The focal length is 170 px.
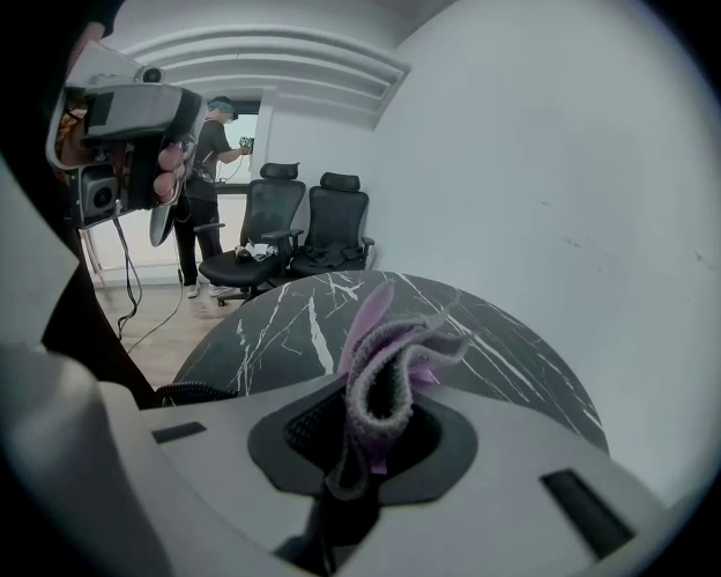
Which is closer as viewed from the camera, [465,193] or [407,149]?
[465,193]

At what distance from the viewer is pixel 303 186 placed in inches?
44.85

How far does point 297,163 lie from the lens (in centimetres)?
112.9

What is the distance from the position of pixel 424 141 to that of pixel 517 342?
105.3 centimetres

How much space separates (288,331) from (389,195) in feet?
3.84

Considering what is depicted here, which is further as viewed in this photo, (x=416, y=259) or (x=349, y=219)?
(x=349, y=219)

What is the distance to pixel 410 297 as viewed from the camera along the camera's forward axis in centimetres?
45.3

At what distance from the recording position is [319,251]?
129.9cm

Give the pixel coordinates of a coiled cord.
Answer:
(197, 393)

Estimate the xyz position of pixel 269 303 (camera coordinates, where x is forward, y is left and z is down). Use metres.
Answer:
(0.332, 0.184, 0.030)

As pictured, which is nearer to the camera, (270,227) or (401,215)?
(401,215)

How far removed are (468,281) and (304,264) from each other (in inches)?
38.45

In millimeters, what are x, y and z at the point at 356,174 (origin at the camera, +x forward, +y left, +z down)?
(1406, 40, -1026)

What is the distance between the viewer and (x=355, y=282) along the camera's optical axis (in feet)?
1.55

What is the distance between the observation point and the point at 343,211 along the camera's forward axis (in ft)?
4.61

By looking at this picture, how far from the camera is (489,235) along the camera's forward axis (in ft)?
1.78

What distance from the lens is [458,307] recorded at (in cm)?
44.8

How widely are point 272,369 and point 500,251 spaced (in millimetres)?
717
